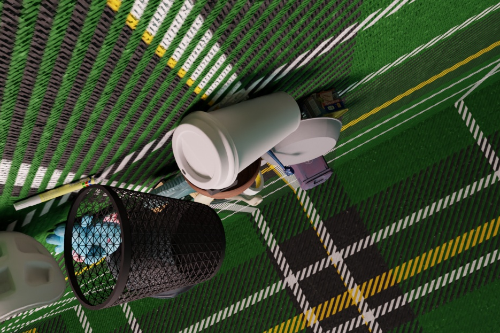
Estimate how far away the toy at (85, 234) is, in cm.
110.3
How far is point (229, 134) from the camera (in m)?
0.771
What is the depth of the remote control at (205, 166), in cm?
87.2
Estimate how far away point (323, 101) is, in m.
1.053
